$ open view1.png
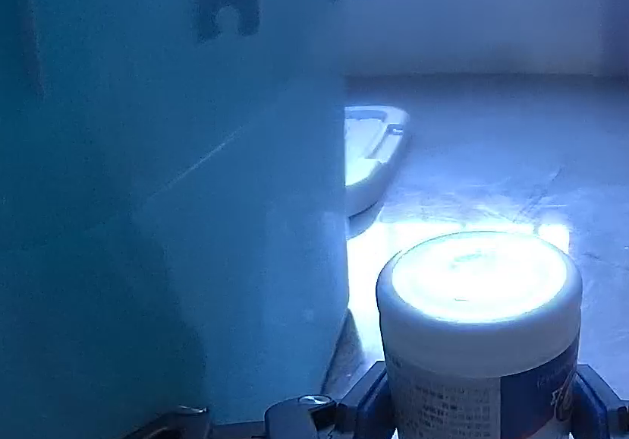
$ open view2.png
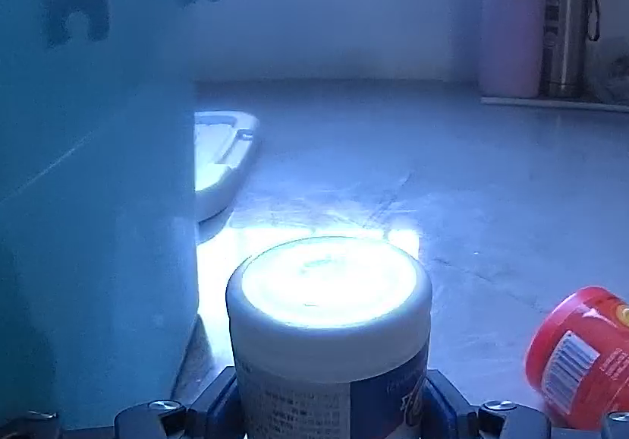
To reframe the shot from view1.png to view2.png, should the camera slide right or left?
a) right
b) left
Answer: a)
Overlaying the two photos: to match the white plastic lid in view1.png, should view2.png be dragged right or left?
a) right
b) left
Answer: a)
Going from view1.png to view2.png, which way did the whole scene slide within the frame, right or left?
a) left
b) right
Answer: a)
